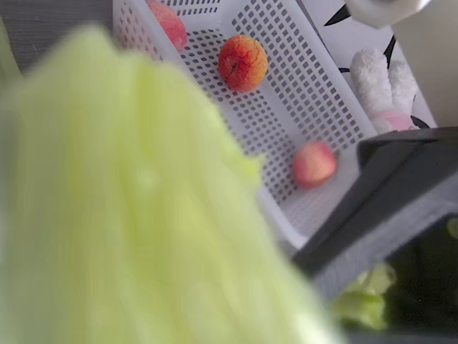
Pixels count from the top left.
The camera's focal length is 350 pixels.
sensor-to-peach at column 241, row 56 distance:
18 inches.
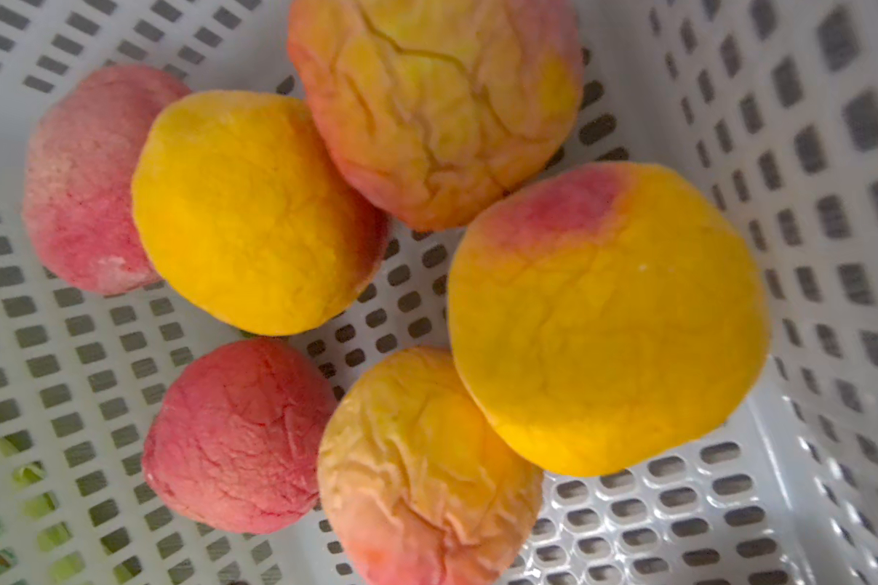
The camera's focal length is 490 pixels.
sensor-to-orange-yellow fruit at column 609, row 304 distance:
3 inches.
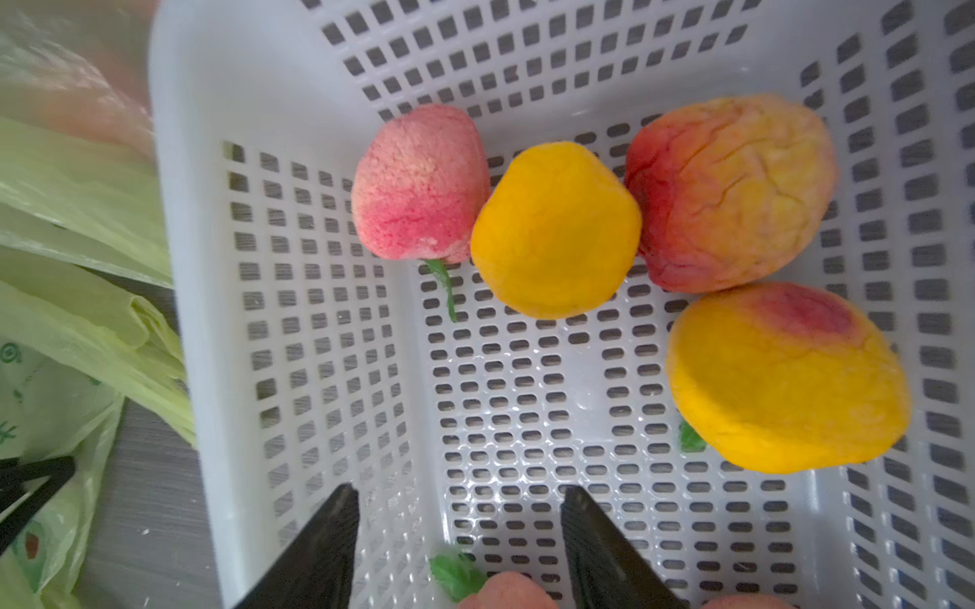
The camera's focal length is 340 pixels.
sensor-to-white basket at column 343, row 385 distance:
6 inches.
